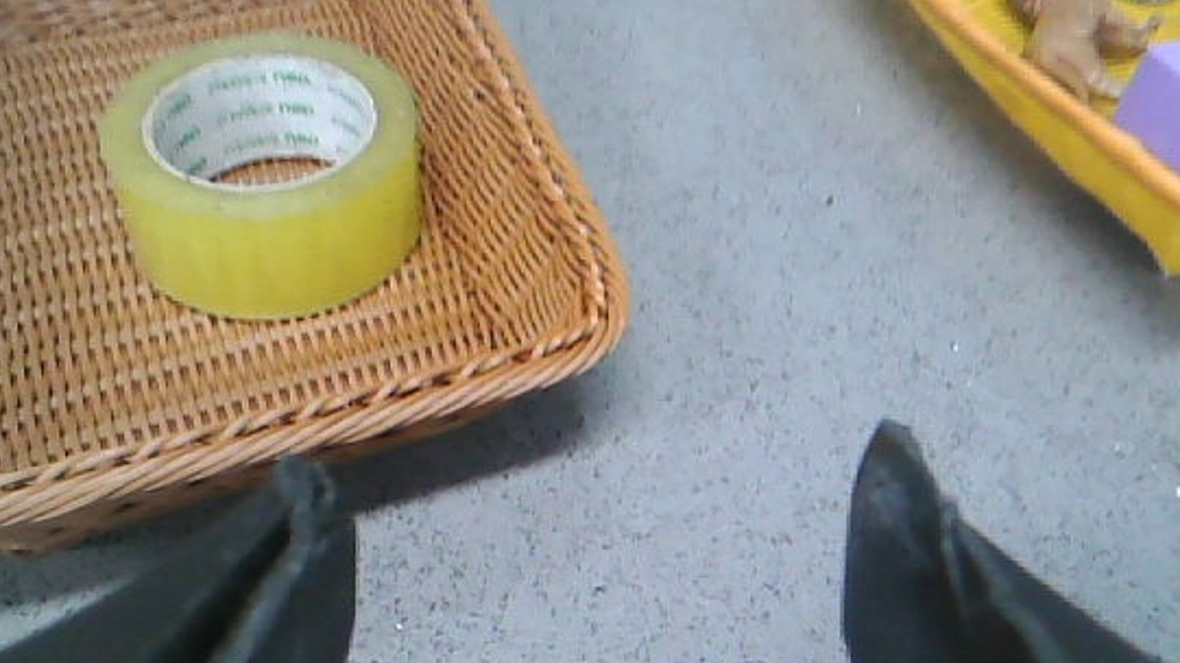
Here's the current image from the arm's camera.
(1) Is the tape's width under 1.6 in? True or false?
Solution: False.
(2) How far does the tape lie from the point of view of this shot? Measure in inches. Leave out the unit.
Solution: 14.7
